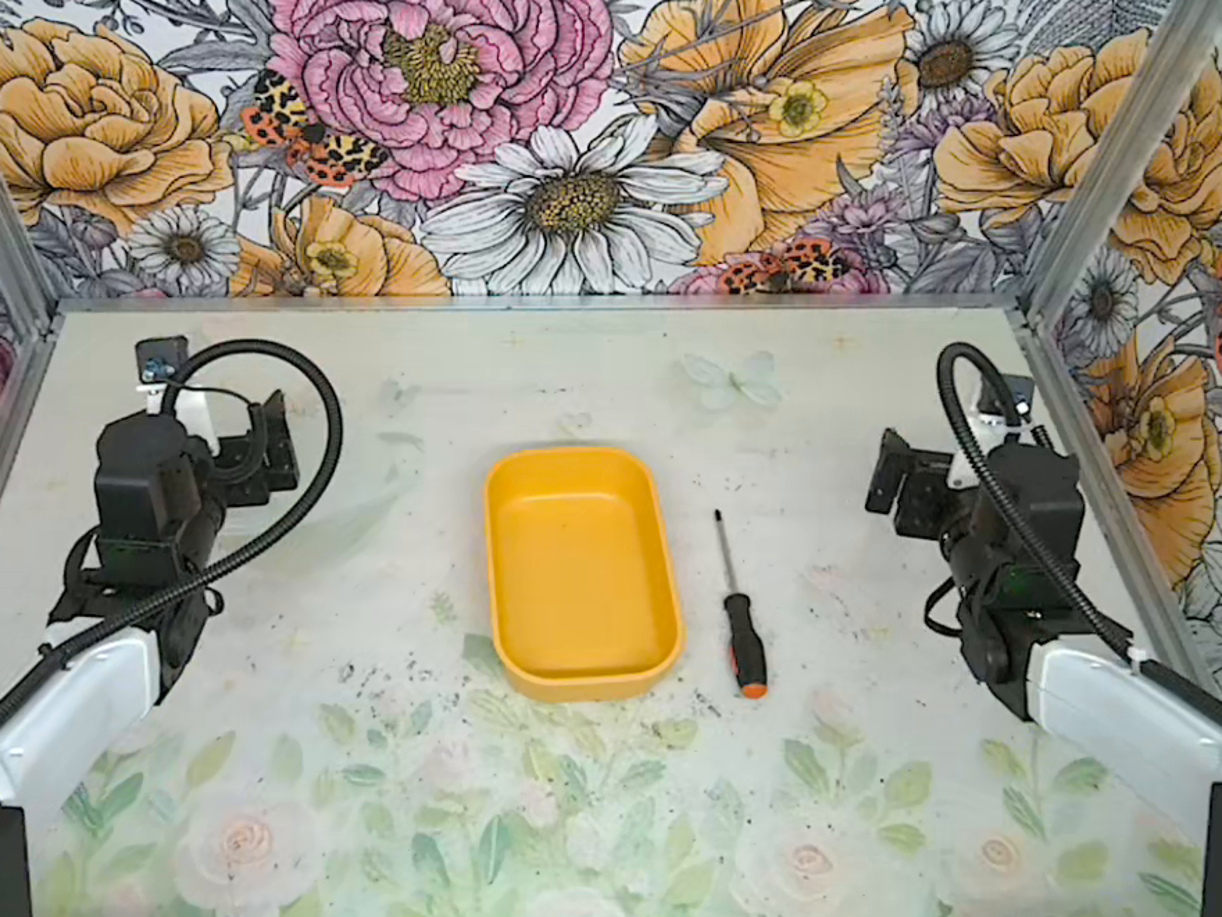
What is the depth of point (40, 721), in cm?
52.3
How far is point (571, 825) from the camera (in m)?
0.860
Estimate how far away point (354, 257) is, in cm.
123.7
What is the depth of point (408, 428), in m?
1.132
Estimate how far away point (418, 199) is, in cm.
116.8
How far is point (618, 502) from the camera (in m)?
1.049
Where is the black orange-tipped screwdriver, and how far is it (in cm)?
(750, 667), 92.4 cm
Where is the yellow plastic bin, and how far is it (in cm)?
(585, 602), 97.8 cm
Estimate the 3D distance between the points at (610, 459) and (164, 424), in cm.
46.7
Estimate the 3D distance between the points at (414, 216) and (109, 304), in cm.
39.6
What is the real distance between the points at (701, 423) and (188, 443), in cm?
61.0
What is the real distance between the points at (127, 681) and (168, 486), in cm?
12.1
